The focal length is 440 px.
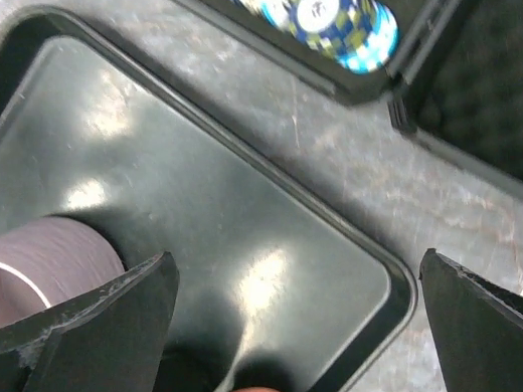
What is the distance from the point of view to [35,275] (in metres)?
0.269

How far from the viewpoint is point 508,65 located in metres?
0.229

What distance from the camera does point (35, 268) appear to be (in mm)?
272

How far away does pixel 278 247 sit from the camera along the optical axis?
1.088 ft

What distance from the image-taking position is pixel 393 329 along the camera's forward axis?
1.014ft

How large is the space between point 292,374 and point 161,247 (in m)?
0.147

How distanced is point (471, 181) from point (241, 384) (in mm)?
244

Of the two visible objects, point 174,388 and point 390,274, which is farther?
point 390,274

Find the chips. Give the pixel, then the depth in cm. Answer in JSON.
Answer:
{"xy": [328, 9], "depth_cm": 24.2}

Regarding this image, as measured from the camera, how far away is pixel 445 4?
0.791 ft

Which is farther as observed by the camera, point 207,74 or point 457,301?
point 207,74

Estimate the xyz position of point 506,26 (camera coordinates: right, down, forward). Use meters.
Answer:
(0.136, -0.094, 0.232)

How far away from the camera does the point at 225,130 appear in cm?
29.9

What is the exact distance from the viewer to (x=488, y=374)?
0.298ft

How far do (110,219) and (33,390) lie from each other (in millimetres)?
282

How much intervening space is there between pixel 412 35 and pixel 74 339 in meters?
0.235

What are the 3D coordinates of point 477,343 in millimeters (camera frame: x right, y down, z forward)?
(51, 35, 98)

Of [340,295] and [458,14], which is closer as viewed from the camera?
[458,14]
